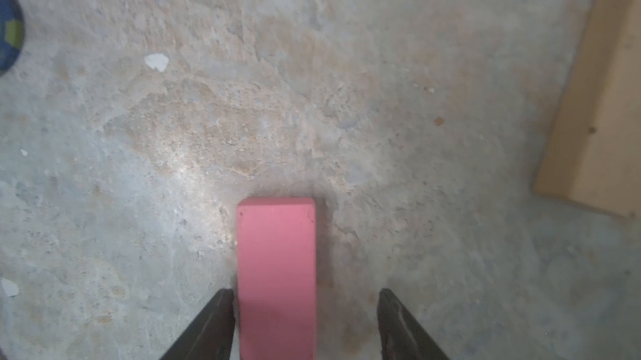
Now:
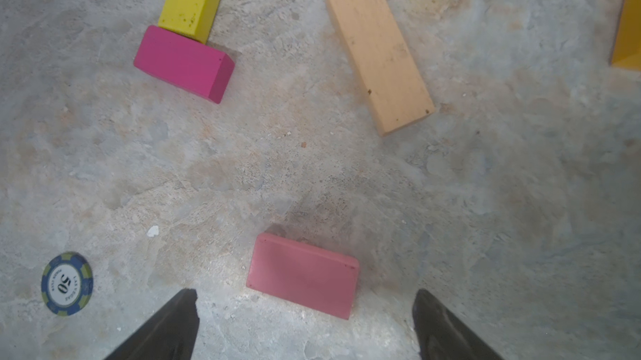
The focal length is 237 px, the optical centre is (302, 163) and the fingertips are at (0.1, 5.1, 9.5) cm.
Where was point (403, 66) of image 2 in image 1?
out of view
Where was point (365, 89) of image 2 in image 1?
[587, 123]
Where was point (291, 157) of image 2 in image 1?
[412, 123]
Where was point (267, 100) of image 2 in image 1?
[437, 20]
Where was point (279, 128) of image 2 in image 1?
[424, 72]
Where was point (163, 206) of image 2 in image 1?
[194, 39]
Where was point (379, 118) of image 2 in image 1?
[575, 174]
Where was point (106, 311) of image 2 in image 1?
[17, 115]
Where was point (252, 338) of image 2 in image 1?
[209, 295]
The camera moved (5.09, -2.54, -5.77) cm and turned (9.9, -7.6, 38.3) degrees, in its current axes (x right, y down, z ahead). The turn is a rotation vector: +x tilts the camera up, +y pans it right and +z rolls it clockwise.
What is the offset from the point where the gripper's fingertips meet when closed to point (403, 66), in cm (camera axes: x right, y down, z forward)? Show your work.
In image 1: out of view, so can't triangulate
Estimated depth ≈ 13.4 cm
Right of the camera ≈ 5.8 cm
Down from the camera ≈ -5.2 cm
From the fingertips = (right, down, depth) - fingertips = (5.8, -5.2, 13.4) - (0.1, 5.1, 9.5) = (5.7, -10.3, 3.9) cm
Would closing now pinch that exact spot? no
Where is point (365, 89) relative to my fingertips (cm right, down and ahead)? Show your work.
In image 1: (587, 123)
Lens distortion: small
With the camera's turn undone = (587, 123) rotated by (-9.9, 7.6, -38.3) degrees = (559, -32)
Shift in x = 559 - 365 = 194 px
Pixels from centre = 559 - 302 = 257 px
Depth = (focal length · move right - pixels from centre · move ahead) / shift = (237 · 5.09 - 257 · (-5.77)) / 194 = (1206.33 - (-1482.89)) / 194 = 2689.22 / 194 = 13.9 cm
Right of the camera ≈ 3.7 cm
Down from the camera ≈ -4.1 cm
From the fingertips = (right, down, depth) - fingertips = (3.7, -4.1, 13.9) - (0.1, 5.1, 9.5) = (3.6, -9.2, 4.4) cm
Would closing now pinch that exact spot? no
